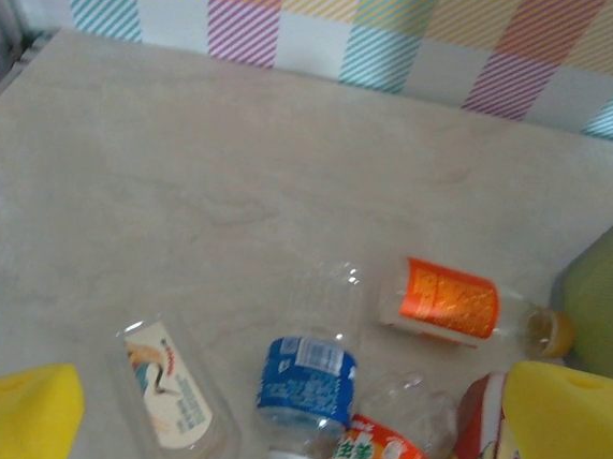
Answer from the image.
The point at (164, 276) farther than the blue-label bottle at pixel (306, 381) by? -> Roughly 92 mm
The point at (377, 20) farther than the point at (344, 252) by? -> Roughly 96 mm
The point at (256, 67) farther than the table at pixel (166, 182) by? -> Roughly 136 mm
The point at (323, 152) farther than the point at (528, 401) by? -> Roughly 390 mm
